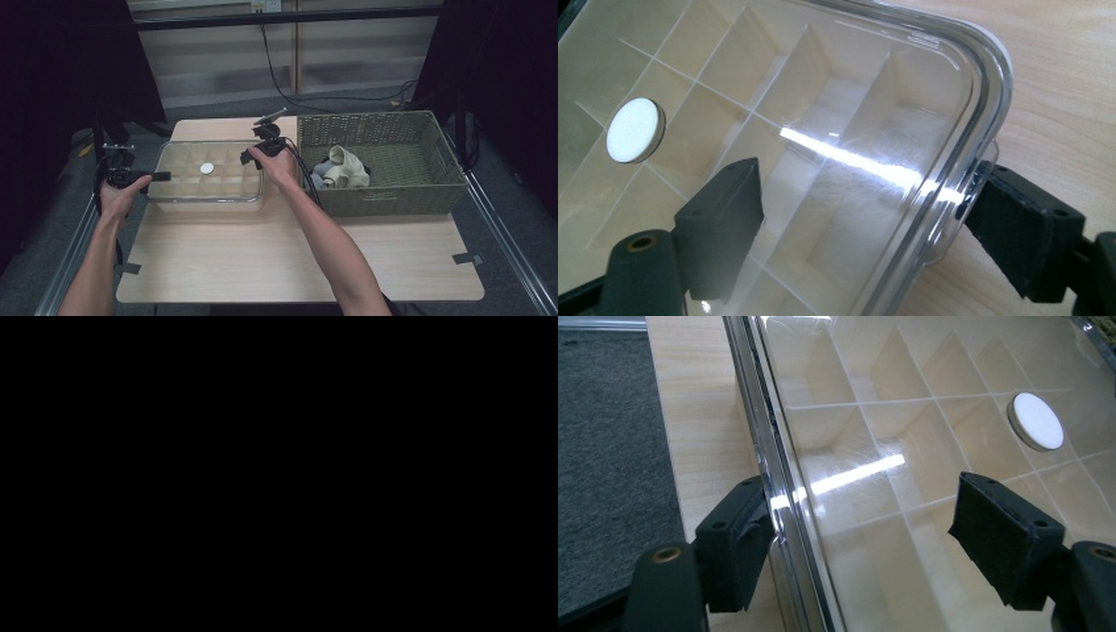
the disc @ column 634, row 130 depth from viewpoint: 143 millimetres
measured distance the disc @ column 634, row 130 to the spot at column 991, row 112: 161 millimetres
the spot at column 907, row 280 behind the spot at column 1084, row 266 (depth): 27 millimetres
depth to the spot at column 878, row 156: 183 millimetres
